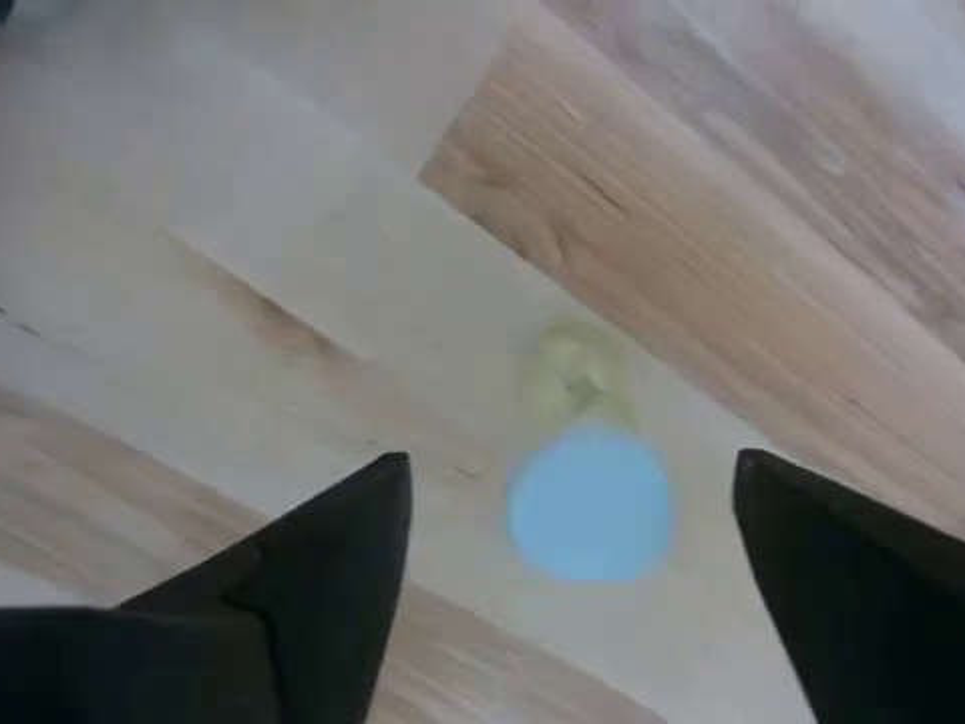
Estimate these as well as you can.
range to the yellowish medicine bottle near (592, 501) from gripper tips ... 0.011 metres
